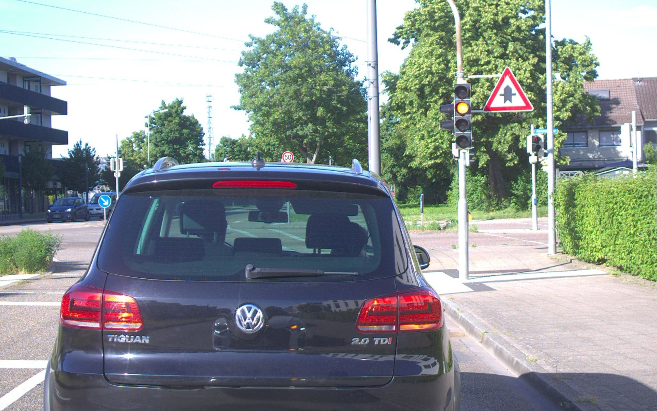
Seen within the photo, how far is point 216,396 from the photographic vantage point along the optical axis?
4.67 m

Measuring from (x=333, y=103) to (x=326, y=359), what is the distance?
215 ft

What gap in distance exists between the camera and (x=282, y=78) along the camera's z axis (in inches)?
2614

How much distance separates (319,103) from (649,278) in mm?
50482

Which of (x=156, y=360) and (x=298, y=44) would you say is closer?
(x=156, y=360)

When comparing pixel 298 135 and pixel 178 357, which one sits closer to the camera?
pixel 178 357

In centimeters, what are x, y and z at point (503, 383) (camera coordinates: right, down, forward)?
(147, 150, 971)

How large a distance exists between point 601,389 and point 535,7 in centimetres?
4235

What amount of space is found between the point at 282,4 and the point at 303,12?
1.52 meters

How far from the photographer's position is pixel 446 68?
48.5m

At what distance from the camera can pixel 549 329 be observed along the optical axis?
1225 centimetres

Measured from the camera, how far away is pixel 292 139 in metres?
72.5

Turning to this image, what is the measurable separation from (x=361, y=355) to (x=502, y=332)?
765 centimetres

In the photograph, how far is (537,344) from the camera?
36.5ft

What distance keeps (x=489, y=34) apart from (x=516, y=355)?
4107cm

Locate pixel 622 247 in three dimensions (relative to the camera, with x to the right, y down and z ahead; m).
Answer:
(4.91, 0.75, 19.45)

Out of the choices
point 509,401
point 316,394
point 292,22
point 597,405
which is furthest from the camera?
point 292,22

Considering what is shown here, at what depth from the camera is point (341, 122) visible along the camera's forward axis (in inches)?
2661

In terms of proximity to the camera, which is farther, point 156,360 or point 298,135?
point 298,135

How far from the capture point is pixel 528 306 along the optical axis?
1453 centimetres

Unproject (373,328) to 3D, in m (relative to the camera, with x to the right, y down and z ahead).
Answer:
(0.19, 0.51, 4.71)

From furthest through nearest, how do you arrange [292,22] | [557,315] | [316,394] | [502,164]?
[292,22] → [502,164] → [557,315] → [316,394]

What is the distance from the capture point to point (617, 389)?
8.52 metres
